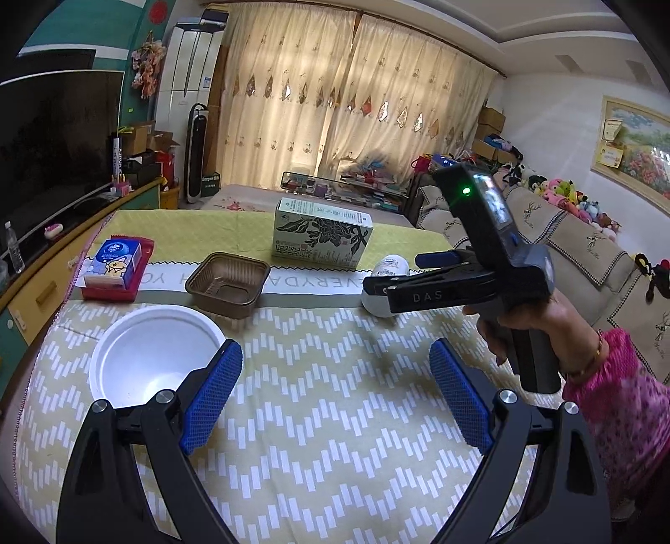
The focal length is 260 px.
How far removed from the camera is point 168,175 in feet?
5.769

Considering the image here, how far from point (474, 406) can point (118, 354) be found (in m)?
0.196

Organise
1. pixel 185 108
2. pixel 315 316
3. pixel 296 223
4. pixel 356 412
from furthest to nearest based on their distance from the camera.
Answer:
pixel 185 108
pixel 296 223
pixel 315 316
pixel 356 412

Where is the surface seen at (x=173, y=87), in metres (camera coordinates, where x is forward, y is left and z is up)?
(1.482, 1.405, 1.662)

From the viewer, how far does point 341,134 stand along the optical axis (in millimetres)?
2506

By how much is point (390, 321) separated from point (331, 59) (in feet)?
9.252

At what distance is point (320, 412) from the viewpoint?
17.0 cm

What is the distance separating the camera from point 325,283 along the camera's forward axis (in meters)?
0.305

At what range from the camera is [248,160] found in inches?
96.99

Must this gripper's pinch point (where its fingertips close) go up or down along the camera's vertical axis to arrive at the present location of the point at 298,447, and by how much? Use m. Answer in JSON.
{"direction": "down", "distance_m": 0.080}

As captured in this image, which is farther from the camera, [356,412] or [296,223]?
[296,223]

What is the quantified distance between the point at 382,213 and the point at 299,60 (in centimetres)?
185.7

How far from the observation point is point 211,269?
0.813ft

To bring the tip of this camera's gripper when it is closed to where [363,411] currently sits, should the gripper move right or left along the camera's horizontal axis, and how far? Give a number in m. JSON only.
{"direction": "right", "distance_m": 0.024}

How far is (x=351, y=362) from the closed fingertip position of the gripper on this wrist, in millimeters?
99

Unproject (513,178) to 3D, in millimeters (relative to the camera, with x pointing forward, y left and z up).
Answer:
(1872, -1707, 921)

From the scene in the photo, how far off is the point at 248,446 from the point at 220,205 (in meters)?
1.961

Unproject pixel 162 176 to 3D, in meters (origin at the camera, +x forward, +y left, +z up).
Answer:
(1.647, 1.385, 0.808)

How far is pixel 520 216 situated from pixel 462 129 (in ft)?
4.537

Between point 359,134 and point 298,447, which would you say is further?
point 359,134

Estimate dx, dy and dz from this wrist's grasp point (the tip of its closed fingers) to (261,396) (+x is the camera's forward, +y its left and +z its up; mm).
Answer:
(38, 52, -54)

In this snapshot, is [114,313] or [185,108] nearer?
[114,313]

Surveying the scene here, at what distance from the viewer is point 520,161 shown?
1.881m

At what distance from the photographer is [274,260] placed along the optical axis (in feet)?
1.051

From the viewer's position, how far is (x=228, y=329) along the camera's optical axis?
21.3cm

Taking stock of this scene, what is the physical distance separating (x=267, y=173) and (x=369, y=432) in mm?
2806

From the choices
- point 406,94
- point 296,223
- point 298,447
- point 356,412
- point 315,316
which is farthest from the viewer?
point 406,94
